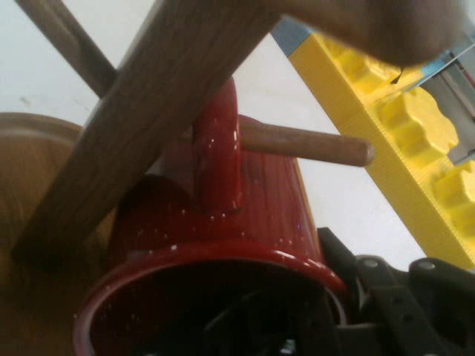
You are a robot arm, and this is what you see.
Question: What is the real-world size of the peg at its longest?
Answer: Probably 4.2cm.

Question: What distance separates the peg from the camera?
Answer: It's roughly 14.1cm from the lens.

